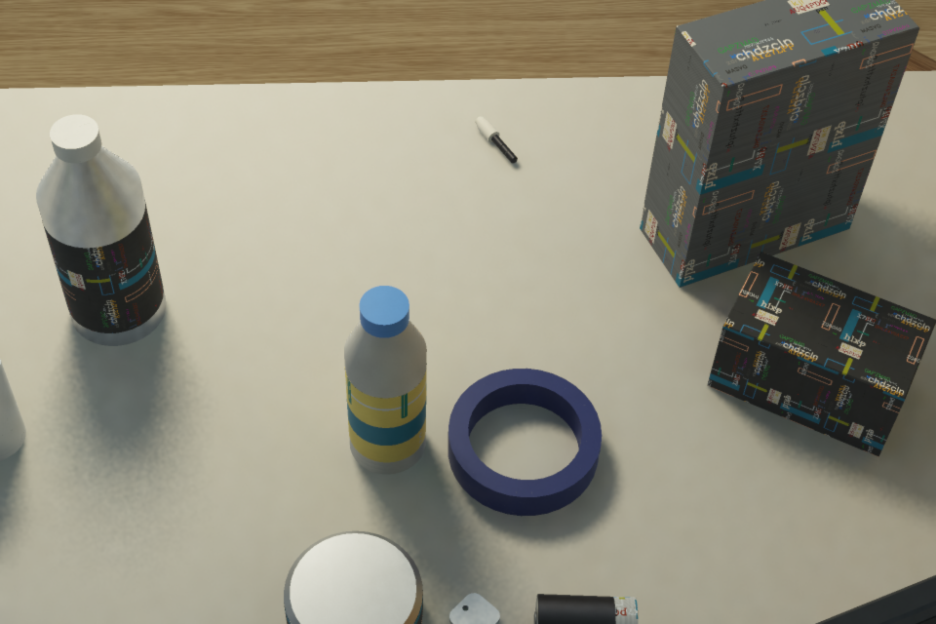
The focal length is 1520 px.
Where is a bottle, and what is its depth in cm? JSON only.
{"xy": [99, 237], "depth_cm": 98.1}
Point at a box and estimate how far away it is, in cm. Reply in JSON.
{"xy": [769, 129], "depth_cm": 101.3}
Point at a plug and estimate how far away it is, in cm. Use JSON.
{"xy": [494, 137], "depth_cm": 119.6}
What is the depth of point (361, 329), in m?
0.923
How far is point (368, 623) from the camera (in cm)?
91.0
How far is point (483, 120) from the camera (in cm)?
120.4
